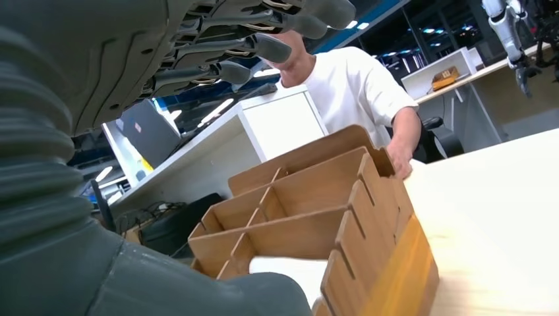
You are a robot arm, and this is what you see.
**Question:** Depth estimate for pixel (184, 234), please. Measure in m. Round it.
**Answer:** 0.76

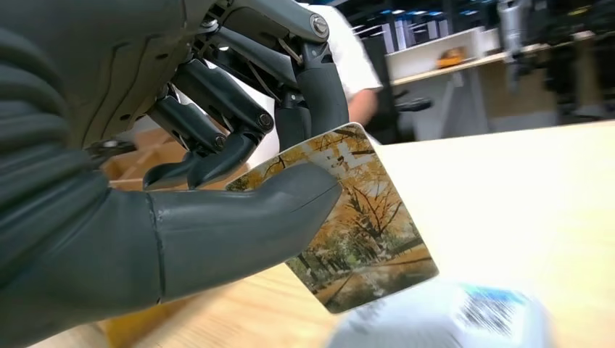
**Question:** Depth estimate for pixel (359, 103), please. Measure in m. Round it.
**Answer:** 0.84

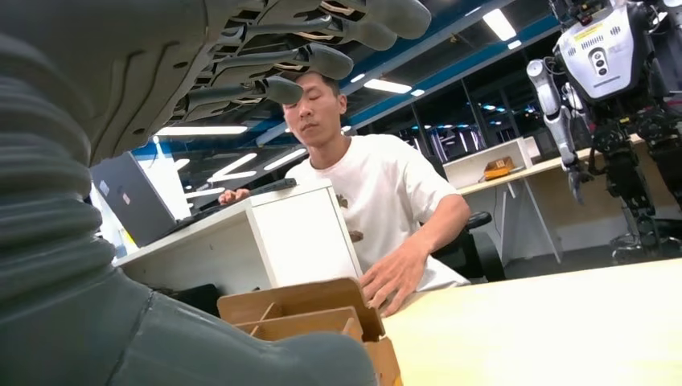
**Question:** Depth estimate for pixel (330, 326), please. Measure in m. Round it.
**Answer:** 0.25

